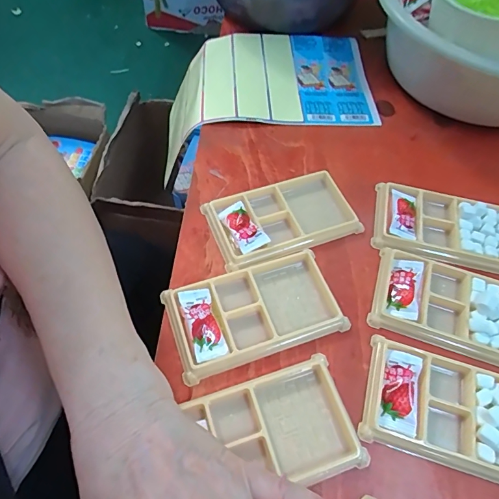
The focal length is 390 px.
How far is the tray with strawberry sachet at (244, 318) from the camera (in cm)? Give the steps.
Edges: (174, 340), (327, 286)
True size ≈ 13.3 cm
Size in the image = √((327 - 174)² + (340 - 286)²) = 162 px
Depth = focal length × true size / size in the image = 390 × 13.3 / 162 = 32.0 cm
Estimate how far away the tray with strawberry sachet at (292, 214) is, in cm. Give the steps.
Edges: (214, 238), (345, 199)
True size ≈ 13.1 cm
Size in the image = √((345 - 214)² + (238 - 199)²) = 137 px
Depth = focal length × true size / size in the image = 390 × 13.1 / 137 = 37.3 cm
